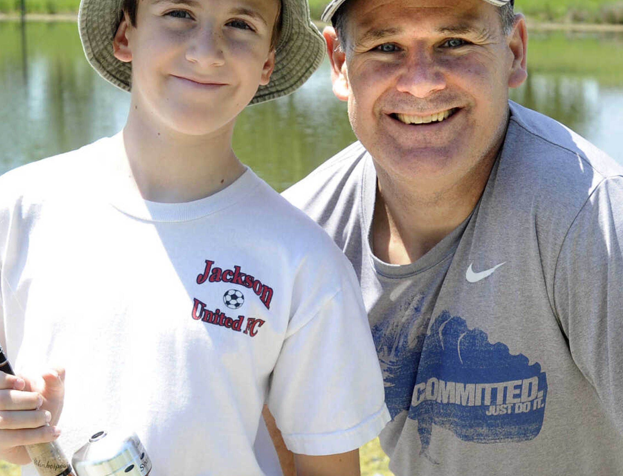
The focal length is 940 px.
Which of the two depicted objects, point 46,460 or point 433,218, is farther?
point 433,218

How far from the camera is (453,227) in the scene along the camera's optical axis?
7.36 ft

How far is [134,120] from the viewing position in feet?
6.39

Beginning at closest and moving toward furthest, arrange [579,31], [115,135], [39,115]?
[115,135], [39,115], [579,31]

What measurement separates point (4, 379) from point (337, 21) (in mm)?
1211

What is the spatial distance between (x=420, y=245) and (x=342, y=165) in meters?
0.39

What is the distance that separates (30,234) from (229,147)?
45cm

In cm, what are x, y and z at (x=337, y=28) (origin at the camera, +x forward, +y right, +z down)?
(232, 6, -52)

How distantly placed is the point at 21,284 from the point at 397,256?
90 cm

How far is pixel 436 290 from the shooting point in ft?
7.22

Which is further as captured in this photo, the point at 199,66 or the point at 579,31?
the point at 579,31

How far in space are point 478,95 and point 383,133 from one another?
234 millimetres

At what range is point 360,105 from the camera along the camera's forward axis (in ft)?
7.28

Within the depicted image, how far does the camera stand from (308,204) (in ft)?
8.10

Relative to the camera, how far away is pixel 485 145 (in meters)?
2.17

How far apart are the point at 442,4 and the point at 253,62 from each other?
512mm

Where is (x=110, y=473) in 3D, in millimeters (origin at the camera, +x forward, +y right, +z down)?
(1572, -336, 393)

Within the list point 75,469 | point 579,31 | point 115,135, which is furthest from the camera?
point 579,31

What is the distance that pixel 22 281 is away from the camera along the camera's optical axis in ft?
6.20

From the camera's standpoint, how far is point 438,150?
84.3 inches

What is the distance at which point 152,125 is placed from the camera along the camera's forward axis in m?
1.91

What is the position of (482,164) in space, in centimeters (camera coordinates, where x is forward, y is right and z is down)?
(222, 40, -17)

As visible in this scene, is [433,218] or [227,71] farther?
[433,218]
